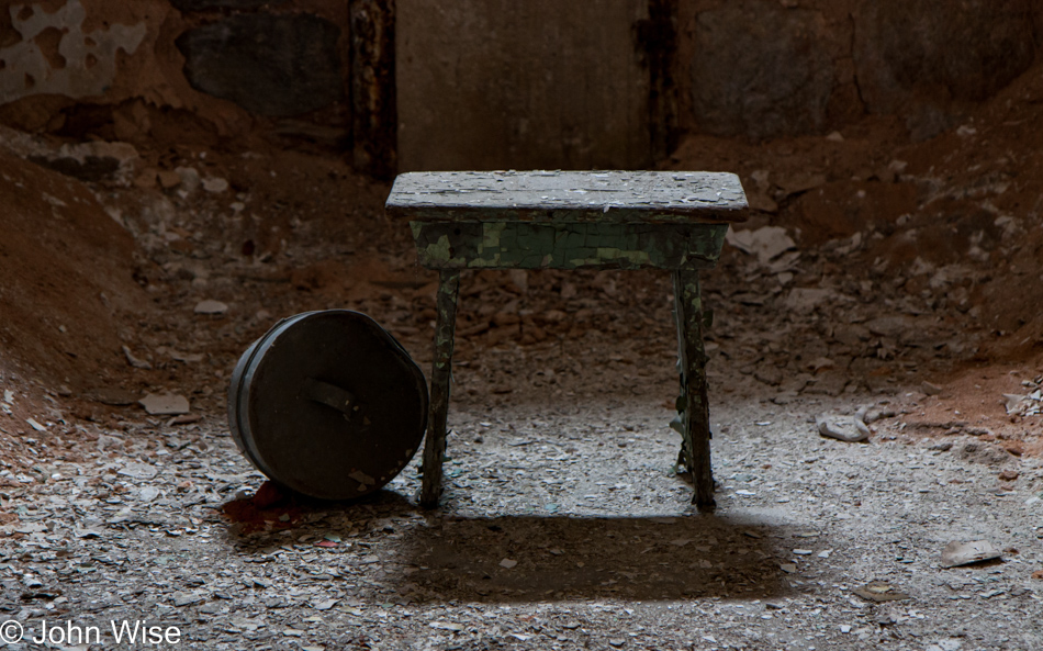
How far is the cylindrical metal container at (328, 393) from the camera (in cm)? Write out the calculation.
Endpoints: (228, 404), (427, 404)
Physical span: about 26.1 cm
Span in the image = 427 - 228 = 199 px
Focal length: about 2390 px
Distance from the camera = focal length * physical span / span in the image = 2390 * 26.1 / 199 = 313.5 cm
